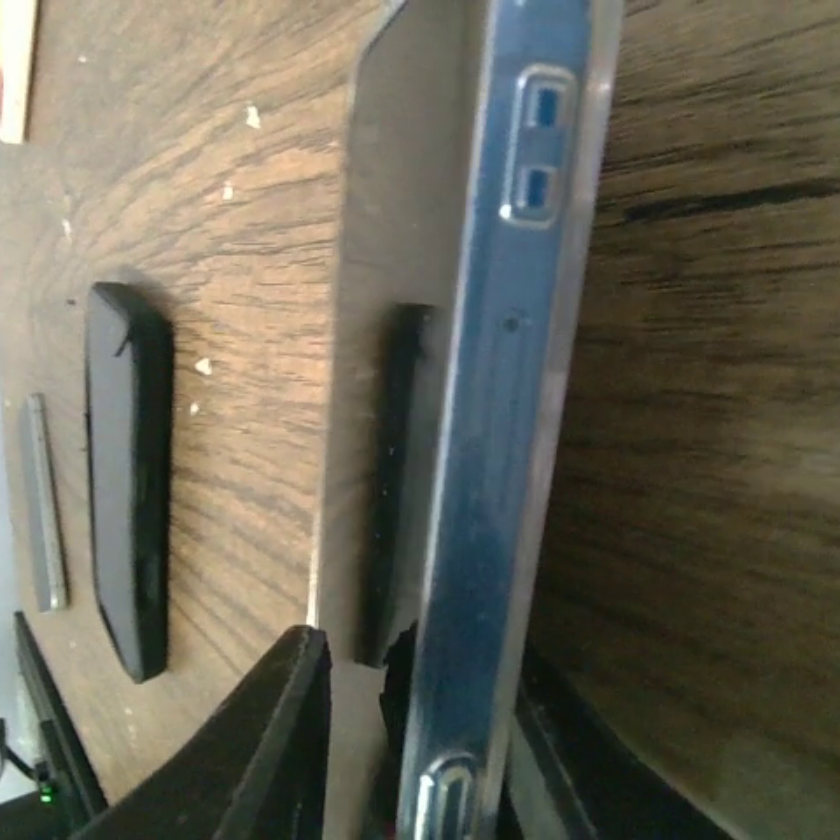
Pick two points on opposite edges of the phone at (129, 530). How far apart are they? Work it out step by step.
Real size ≈ 15.4 cm
Opposite edges: (129, 286), (129, 674)
Apparent size = 674 − 286 = 388 px
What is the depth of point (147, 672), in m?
0.266
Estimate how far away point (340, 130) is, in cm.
13.7
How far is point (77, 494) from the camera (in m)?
0.386
